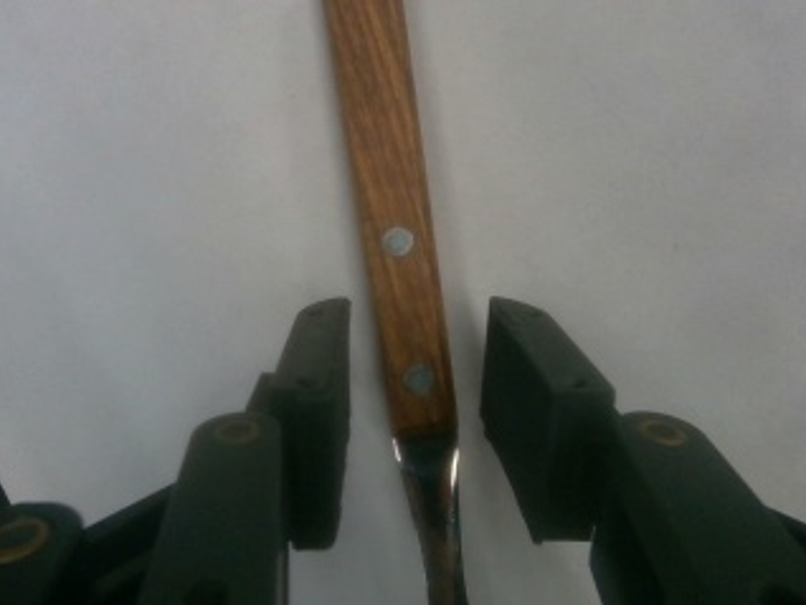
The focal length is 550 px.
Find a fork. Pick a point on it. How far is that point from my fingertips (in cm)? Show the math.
Where the fingertips would meet: pixel (412, 336), depth ≈ 11.2 cm
Fork: pixel (391, 213), depth ≈ 10.8 cm
Forward = object depth - fingertip depth = 10.8 - 11.2 = -0.4 cm
Right of the fingertips ≈ -0.4 cm
Down from the fingertips ≈ -2.4 cm
Total distance = sqrt(forward^2 + right^2 + down^2) = sqrt((-0.4)^2 + (-0.4)^2 + (-2.4)^2) = 2.5 cm
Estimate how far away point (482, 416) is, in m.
0.114
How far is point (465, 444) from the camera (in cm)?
11.7
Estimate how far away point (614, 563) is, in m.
0.065
